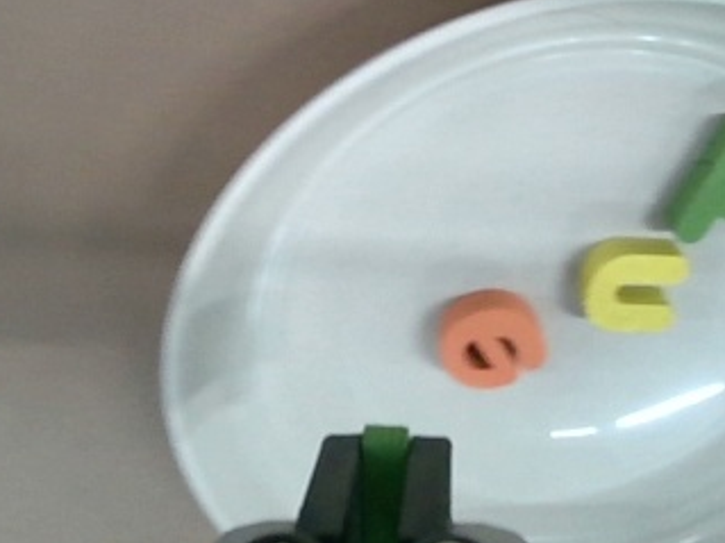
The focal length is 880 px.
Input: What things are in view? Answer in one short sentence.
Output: A white plate holds an orange letter, a yellow letter and part of a green piece, and a dark gripper is holding another green piece.
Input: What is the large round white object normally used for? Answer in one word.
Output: Eating
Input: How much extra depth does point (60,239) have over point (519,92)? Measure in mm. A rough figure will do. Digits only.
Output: 30
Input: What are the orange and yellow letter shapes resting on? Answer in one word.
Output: Plate
